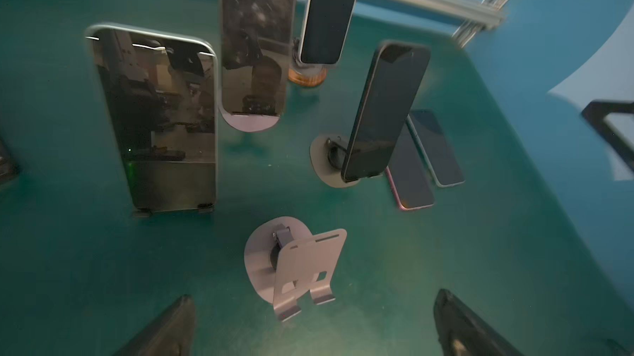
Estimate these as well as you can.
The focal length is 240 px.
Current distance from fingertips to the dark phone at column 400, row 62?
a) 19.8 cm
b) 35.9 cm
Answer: a) 19.8 cm
